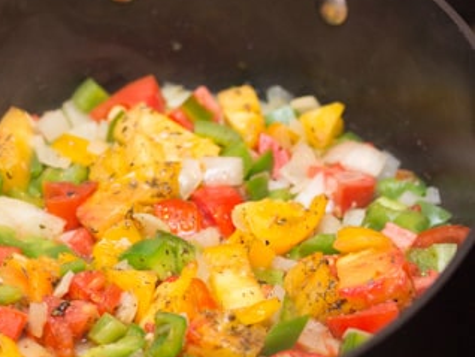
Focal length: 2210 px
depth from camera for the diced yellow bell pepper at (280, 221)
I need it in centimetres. 80.4 centimetres
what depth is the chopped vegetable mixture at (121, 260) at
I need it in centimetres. 79.2 centimetres
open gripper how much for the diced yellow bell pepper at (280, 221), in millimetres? 19 millimetres
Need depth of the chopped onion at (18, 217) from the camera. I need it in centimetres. 83.0 centimetres
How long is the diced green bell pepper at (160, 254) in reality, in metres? 0.025 metres
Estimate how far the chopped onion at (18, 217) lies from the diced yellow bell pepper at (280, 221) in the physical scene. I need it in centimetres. 10.0 centimetres
